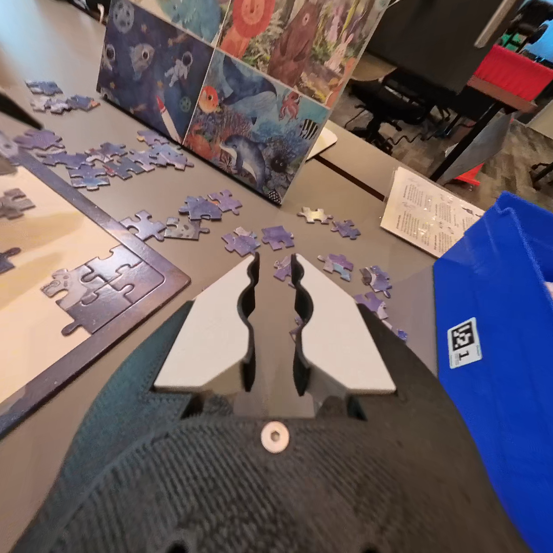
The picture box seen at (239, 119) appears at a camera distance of 27.6 centimetres.
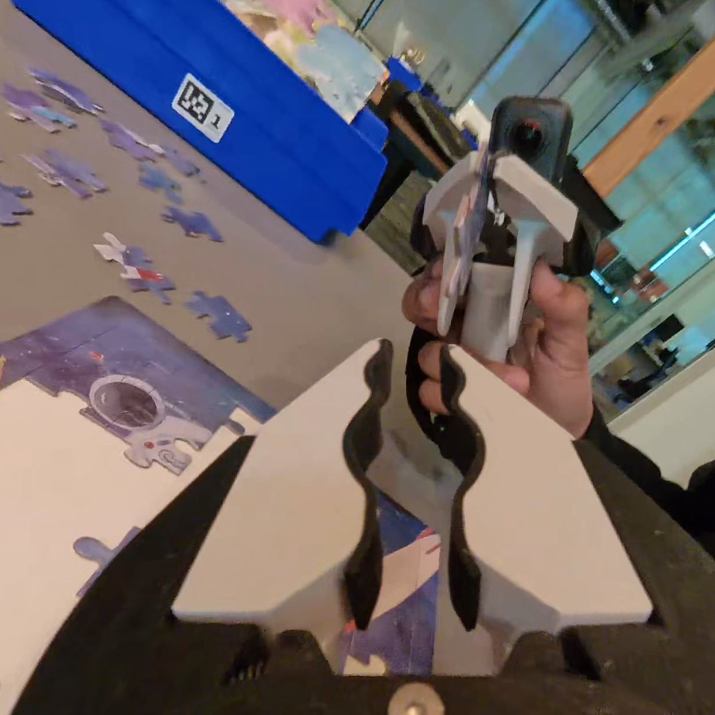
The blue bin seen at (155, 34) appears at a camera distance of 39.5 centimetres.
